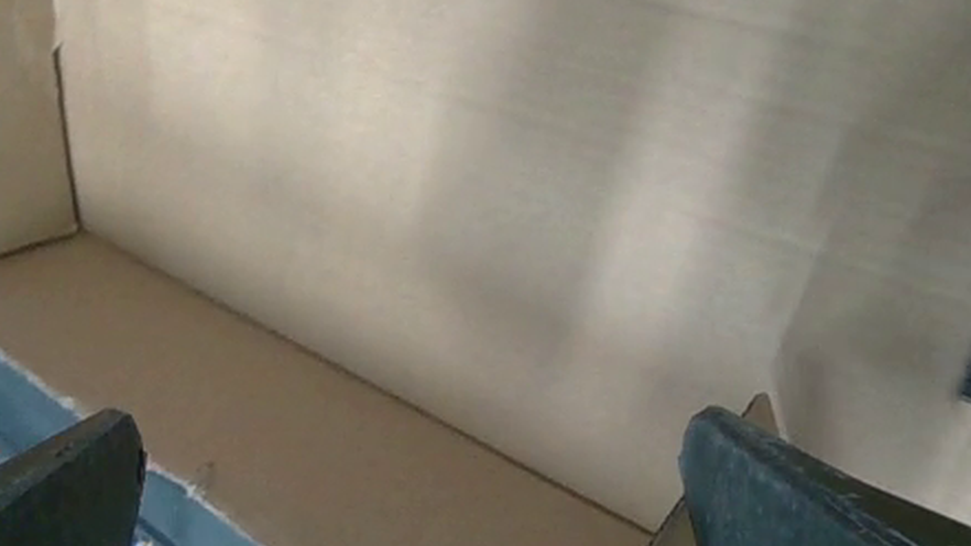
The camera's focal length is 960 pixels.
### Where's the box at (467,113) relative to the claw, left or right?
From what I can see, right.

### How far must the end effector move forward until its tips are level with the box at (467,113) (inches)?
3.3 in ahead.

